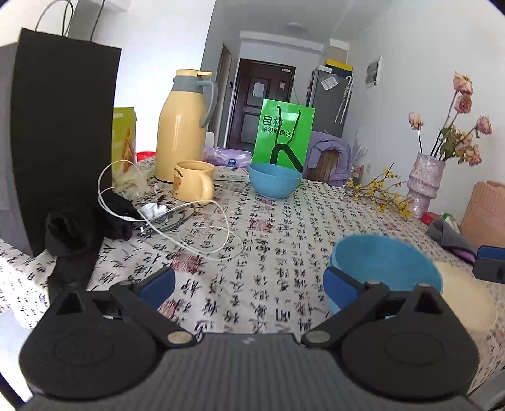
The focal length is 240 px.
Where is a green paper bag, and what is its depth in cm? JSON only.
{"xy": [284, 144], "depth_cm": 75.1}
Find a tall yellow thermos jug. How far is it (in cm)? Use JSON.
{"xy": [185, 117], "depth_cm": 56.3}
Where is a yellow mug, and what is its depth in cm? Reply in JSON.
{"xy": [193, 177], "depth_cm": 49.7}
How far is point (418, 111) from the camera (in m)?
1.23
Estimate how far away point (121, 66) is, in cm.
250.7
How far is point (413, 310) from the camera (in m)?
0.06
